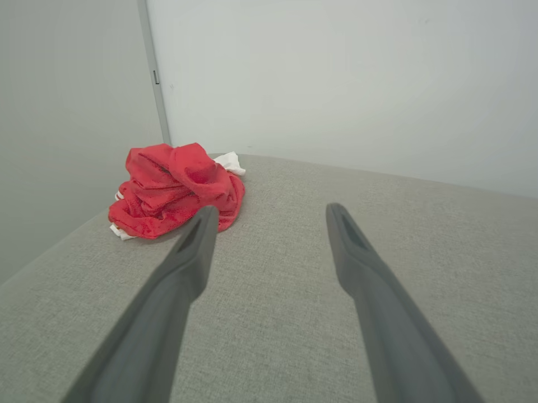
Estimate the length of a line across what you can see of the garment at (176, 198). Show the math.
Actual span ~ 9.1 cm
Edges: (175, 147), (178, 228)
Span in the image = sqrt((178 - 175)**2 + (228 - 147)**2) = 81 px
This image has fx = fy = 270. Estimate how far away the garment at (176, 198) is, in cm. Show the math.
Distance from the camera = focal length * actual span / span in the image = 270 * 9.1 / 81 = 30.3 cm
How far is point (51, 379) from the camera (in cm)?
19.1
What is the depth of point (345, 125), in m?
0.676
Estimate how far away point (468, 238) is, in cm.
31.5
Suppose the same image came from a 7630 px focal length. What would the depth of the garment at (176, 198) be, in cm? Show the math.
Distance from the camera = focal length * actual span / span in the image = 7630 * 9.1 / 81 = 857.2 cm
